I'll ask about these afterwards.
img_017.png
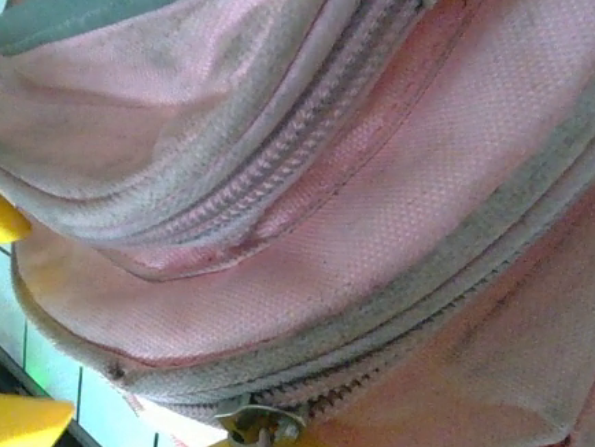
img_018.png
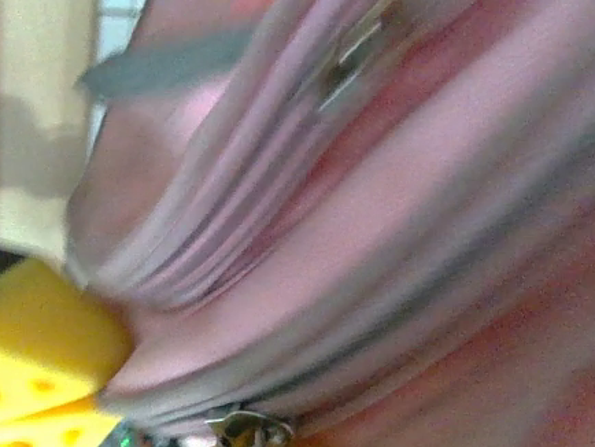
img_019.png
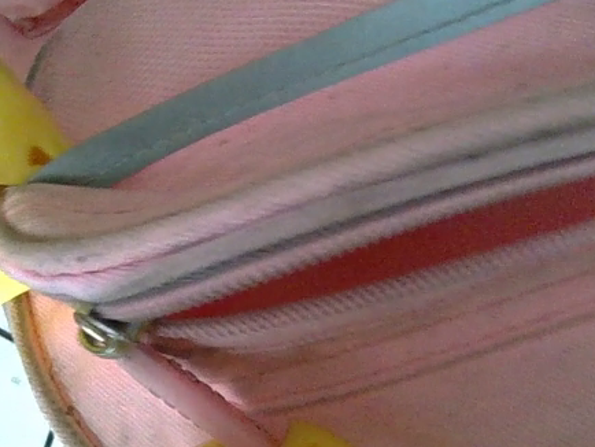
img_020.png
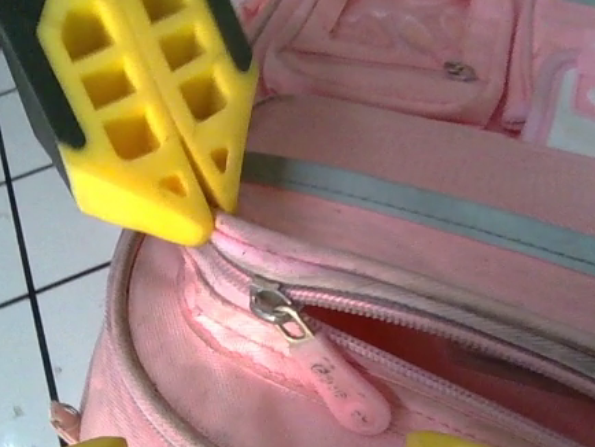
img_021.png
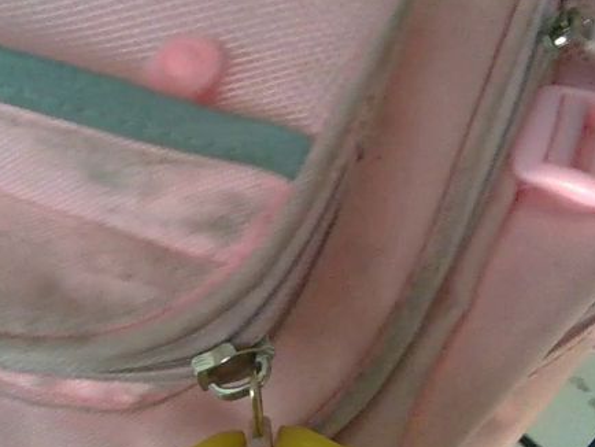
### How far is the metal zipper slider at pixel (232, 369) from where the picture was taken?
About 0.108 m

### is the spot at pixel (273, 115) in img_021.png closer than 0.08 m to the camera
No

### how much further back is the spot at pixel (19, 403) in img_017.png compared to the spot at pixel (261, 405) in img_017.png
About 0.070 m

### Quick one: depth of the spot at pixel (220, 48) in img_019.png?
About 0.128 m

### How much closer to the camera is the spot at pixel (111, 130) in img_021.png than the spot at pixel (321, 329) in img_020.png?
0.022 m

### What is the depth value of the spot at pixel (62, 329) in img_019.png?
About 0.115 m

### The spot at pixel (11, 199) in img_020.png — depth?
About 0.344 m

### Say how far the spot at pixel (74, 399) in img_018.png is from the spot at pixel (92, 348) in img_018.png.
About 0.011 m

